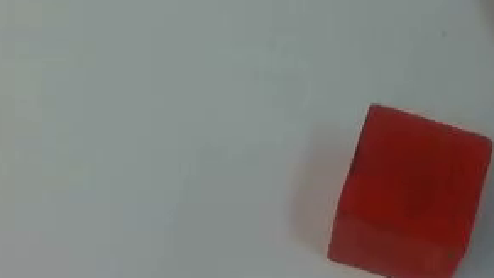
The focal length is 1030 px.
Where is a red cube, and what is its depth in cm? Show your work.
Location: (413, 187)
Edges: (387, 276), (433, 123)
Size in the image = sqrt((433 - 387)^2 + (276 - 123)^2) = 160 px
Actual size: about 6.4 cm
Depth = focal length * actual size / size in the image = 1030 * 6.4 / 160 = 41.2 cm
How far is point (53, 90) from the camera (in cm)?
46.5
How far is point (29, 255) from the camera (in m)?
0.426
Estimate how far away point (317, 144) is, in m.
0.450
